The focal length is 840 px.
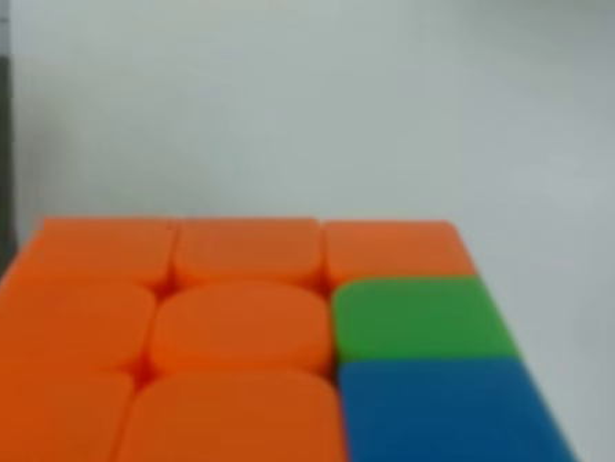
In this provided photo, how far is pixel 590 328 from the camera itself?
334mm

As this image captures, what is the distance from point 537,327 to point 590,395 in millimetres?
35

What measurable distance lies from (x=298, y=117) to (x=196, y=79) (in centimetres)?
10.2

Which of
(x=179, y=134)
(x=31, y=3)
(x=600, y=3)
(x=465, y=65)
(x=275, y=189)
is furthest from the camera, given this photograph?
(x=31, y=3)

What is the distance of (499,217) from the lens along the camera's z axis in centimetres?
36.2

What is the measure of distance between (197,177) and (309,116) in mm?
122

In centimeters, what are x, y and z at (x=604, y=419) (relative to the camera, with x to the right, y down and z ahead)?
(11.8, 7.5, 33.3)

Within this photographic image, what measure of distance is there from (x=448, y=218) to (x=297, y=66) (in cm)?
12.8

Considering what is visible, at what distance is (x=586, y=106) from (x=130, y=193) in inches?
14.86

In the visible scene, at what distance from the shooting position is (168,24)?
1.795 ft

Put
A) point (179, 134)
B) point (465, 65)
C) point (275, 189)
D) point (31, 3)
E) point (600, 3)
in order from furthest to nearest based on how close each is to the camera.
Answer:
point (31, 3) → point (179, 134) → point (275, 189) → point (465, 65) → point (600, 3)

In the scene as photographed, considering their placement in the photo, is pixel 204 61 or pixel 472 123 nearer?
pixel 472 123

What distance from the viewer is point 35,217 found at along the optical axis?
2.498 feet

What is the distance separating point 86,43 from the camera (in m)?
0.641

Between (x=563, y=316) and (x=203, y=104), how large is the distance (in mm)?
275

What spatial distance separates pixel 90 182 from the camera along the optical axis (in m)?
0.669

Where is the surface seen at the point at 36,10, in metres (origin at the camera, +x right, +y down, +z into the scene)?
(-0.219, -0.178, 0.702)

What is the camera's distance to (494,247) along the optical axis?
0.366 metres

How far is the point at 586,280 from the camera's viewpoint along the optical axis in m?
0.333

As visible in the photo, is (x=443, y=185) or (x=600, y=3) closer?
(x=600, y=3)

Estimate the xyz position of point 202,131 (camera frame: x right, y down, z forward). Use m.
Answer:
(-0.066, -0.062, 0.534)

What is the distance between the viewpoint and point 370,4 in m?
0.407

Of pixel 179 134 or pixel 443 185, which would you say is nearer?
pixel 443 185
